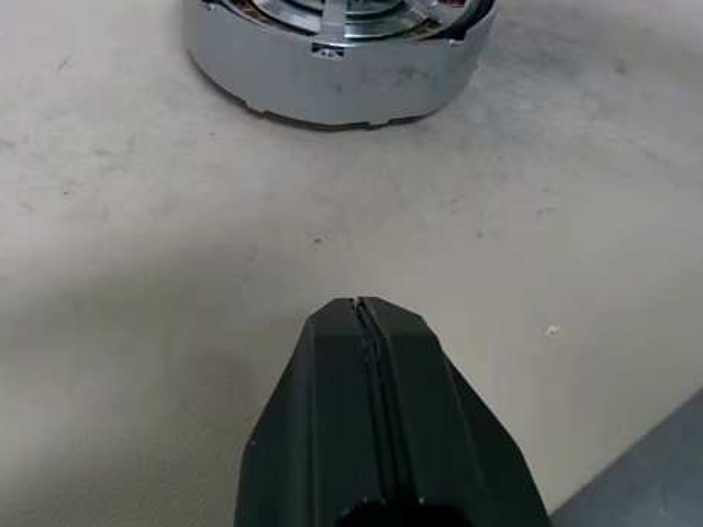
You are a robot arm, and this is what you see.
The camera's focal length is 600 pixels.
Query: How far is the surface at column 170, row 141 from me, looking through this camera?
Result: Depth: 16.2 centimetres.
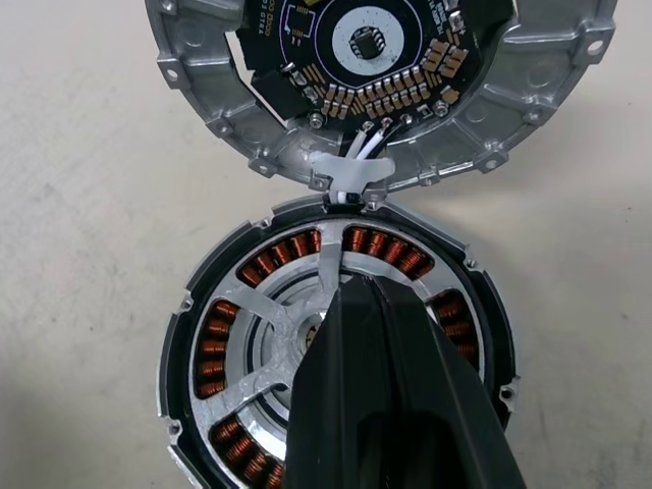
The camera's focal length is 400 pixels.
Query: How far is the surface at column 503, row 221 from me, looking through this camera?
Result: Depth: 14.3 centimetres.
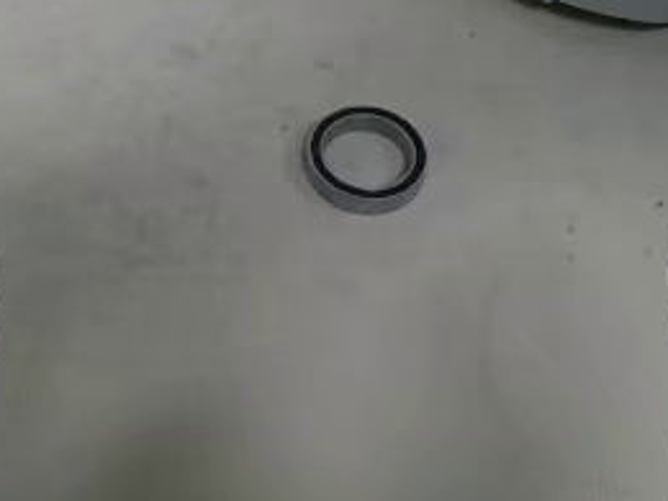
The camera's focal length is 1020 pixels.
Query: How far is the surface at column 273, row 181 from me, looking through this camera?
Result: Depth: 16.5 centimetres.
